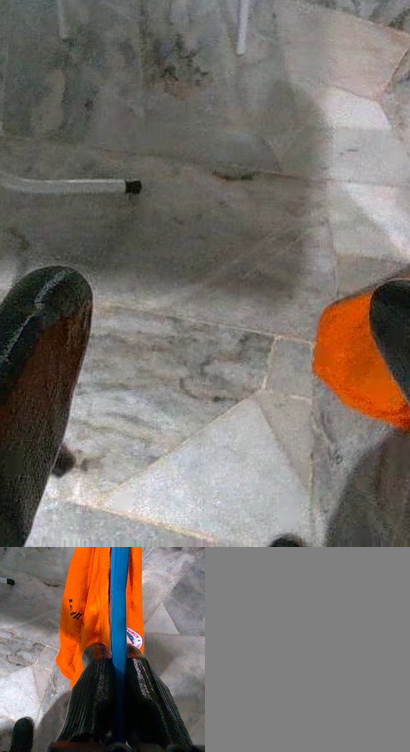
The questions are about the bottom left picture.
* **farther of point (184, 628) and point (95, 673):** Point (184, 628)
* **Euclidean distance point (120, 581) to point (18, 719):** 69 centimeters
* **point (10, 633) distance from viewpoint:** 73 centimeters
* **farther from lens, point (120, 581) or point (151, 588):** Point (151, 588)
* **distance camera to point (2, 616):** 76 centimeters
* **depth at point (18, 719):** 62 centimeters
